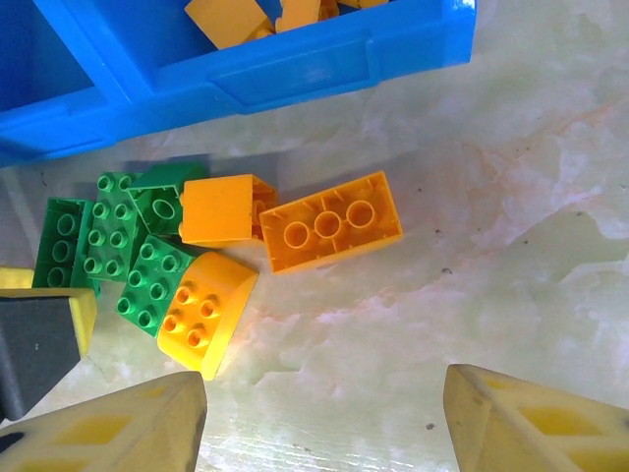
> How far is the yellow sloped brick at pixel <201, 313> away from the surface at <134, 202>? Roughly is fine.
Approximately 74 mm
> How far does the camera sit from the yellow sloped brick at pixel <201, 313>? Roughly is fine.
Approximately 191 mm
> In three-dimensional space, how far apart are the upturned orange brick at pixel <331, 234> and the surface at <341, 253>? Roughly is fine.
Approximately 12 mm
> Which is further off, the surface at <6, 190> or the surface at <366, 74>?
The surface at <6, 190>
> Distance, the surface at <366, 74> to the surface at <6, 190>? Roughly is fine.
Approximately 275 mm
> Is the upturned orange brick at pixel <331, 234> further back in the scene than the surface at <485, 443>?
Yep
